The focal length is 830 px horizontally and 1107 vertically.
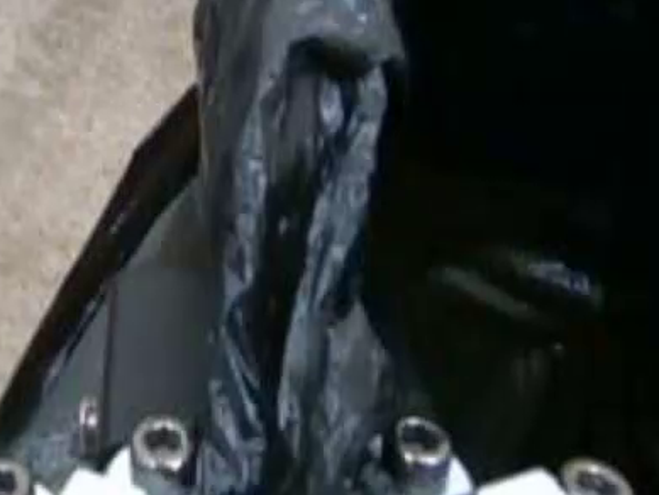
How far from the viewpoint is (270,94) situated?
4.32 inches

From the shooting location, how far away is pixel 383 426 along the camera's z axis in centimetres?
10.4

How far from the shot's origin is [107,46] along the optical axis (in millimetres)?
732

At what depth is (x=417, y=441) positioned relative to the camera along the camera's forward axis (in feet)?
0.338

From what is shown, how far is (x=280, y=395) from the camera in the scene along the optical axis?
100 millimetres

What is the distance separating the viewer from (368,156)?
0.110 meters

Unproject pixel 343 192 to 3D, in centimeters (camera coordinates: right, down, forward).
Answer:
(0.1, -0.5, 10.8)

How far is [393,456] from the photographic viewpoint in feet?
0.331

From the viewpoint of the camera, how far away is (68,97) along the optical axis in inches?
26.59

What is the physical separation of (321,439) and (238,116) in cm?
3.4

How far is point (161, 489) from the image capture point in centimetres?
9.5

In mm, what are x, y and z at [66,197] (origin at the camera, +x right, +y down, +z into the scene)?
(-201, -29, 615)

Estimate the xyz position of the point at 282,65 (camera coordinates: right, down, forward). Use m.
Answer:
(-0.007, -0.018, 0.111)
